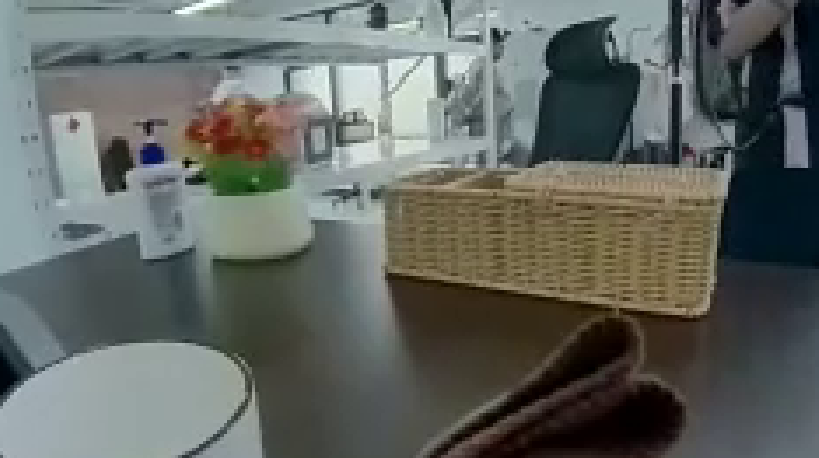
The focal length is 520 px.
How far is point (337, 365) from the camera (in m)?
0.353
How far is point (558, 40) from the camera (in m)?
1.598
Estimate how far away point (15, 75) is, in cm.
68.5
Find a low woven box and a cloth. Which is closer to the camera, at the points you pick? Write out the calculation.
Low woven box: at (628, 239), depth ~ 40.4 cm
Cloth: at (558, 456), depth ~ 9.8 cm
Compare the depths: 9.8 < 40.4
Closer: cloth
